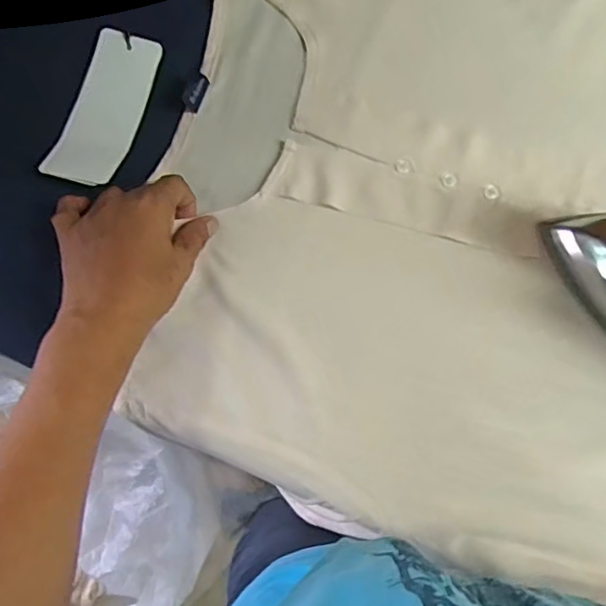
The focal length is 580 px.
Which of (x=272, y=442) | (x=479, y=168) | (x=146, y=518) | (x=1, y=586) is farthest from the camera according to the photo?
(x=146, y=518)

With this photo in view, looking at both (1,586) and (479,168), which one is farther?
(479,168)

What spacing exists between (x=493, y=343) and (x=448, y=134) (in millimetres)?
151

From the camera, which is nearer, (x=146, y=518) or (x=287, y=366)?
(x=287, y=366)

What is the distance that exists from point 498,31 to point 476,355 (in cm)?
24.2

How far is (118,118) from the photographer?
0.411m

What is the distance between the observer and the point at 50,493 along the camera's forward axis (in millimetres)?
276

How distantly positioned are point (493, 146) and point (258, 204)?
172mm

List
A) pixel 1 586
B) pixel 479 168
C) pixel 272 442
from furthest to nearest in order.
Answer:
pixel 479 168
pixel 272 442
pixel 1 586

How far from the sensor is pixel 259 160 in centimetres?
41.3

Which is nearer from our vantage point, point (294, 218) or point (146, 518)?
point (294, 218)

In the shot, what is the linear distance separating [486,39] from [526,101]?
57 millimetres

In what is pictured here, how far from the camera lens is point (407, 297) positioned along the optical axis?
0.399 metres

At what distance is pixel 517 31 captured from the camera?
43.4cm

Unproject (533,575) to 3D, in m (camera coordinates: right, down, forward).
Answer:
(0.143, 0.170, 0.362)

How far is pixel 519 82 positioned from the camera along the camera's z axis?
0.425 metres

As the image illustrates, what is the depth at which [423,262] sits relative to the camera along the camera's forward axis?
1.316 ft

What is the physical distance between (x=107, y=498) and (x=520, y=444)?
598 millimetres

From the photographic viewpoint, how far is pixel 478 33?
17.00 inches

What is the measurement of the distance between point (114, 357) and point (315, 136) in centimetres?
21.2

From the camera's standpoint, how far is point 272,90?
42.4cm

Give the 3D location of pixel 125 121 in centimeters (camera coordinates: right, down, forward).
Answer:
(-12.5, -12.8, 41.1)

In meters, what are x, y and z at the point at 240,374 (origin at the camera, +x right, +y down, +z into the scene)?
(-0.041, 0.047, 0.381)
